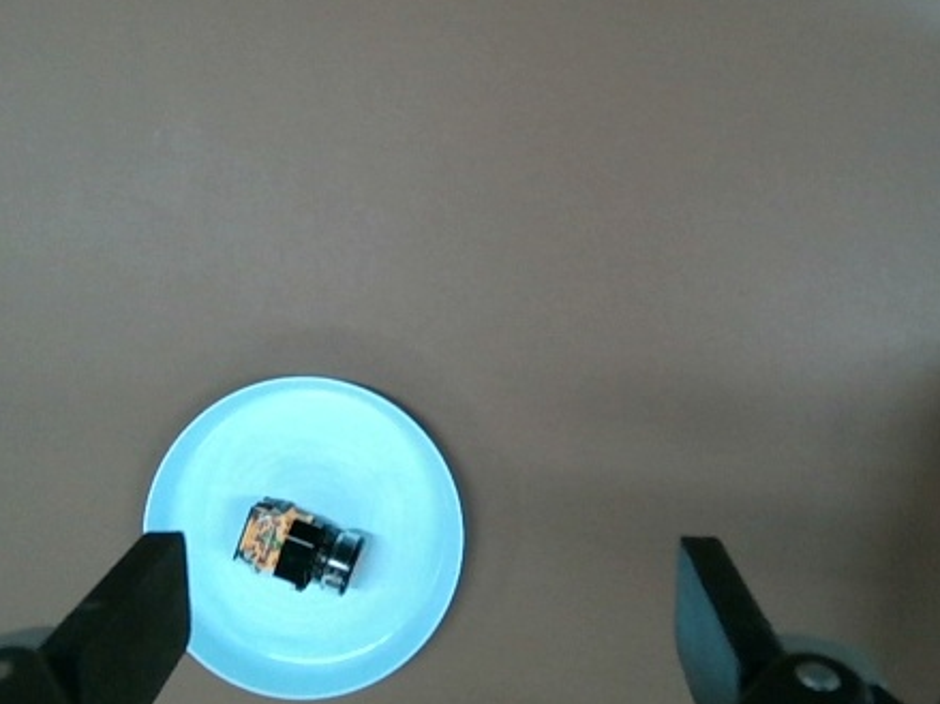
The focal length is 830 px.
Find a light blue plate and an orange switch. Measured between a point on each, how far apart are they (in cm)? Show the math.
Light blue plate: pixel (347, 452), depth ≈ 49.7 cm
Orange switch: pixel (298, 542), depth ≈ 46.7 cm
Difference in the image plane ≈ 5.0 cm
Depth difference = 49.7 - 46.7 = 3.0 cm
Straight-line distance = sqrt(difference in the image plane^2 + depth difference^2) = sqrt(5.0^2 + 3.0^2) = 5.8 cm
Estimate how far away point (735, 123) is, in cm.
50.6
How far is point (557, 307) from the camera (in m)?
0.503
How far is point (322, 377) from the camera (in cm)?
50.2
